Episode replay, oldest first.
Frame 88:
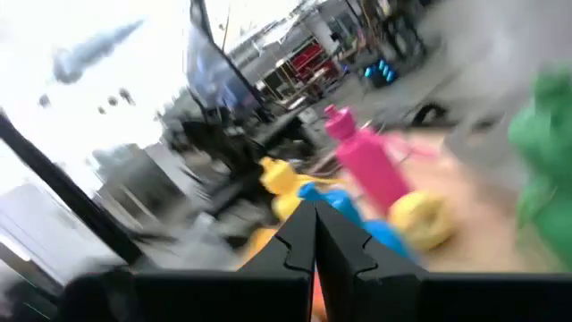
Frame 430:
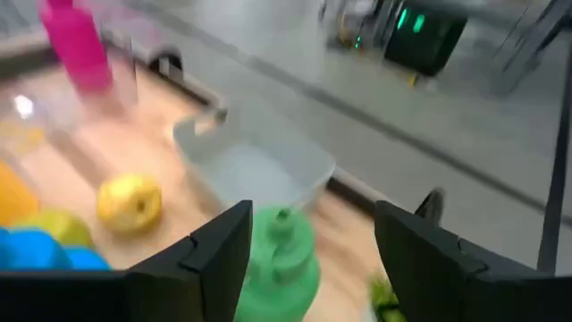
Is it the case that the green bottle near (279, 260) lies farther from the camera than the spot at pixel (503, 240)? no
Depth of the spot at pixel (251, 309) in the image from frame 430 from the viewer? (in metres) It's about 0.169 meters away.
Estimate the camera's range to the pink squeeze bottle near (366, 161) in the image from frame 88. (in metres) Maybe 0.443 meters.
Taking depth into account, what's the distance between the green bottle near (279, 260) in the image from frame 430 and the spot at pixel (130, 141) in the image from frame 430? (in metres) ~0.405 meters
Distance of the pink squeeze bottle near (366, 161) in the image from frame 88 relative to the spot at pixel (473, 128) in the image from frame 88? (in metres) About 0.149 meters, straight-line.
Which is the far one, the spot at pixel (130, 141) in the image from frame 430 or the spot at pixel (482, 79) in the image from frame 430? I'd go with the spot at pixel (482, 79) in the image from frame 430.
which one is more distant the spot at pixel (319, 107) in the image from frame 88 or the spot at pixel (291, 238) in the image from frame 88 That would be the spot at pixel (319, 107) in the image from frame 88.
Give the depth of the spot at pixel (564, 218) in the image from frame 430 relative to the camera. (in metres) 1.596 meters, roughly.
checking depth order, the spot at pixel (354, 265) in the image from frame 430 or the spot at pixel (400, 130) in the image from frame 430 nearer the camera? the spot at pixel (354, 265) in the image from frame 430
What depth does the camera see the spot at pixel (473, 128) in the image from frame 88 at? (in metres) Looks like 0.393 meters.
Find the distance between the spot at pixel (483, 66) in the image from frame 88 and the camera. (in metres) Estimated at 3.087 meters.
